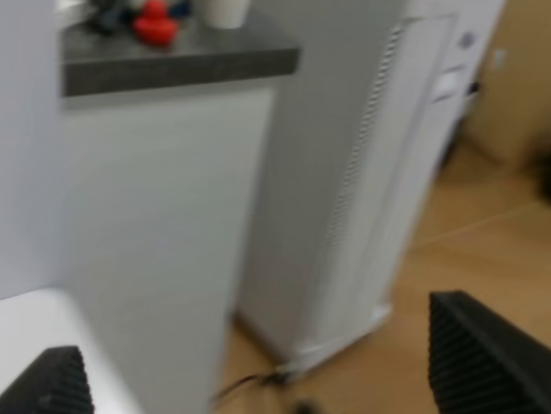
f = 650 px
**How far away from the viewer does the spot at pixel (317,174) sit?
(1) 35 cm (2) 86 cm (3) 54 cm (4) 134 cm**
4

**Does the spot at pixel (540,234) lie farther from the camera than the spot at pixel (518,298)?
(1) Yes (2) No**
1

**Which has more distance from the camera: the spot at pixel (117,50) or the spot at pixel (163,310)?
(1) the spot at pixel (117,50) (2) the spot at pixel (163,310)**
2

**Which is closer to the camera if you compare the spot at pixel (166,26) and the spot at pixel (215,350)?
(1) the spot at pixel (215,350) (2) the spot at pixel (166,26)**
2

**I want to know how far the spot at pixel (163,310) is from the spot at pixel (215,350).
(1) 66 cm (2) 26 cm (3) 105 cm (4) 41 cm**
2

